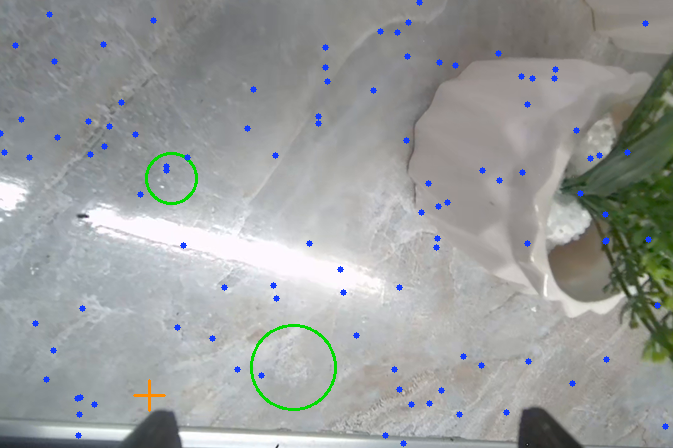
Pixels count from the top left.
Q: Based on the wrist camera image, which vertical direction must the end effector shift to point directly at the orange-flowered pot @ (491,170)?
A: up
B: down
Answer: A: up
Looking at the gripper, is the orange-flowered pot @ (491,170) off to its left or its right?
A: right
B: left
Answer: A: right
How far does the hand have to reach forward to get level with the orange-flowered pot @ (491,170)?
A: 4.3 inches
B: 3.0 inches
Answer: B: 3.0 inches
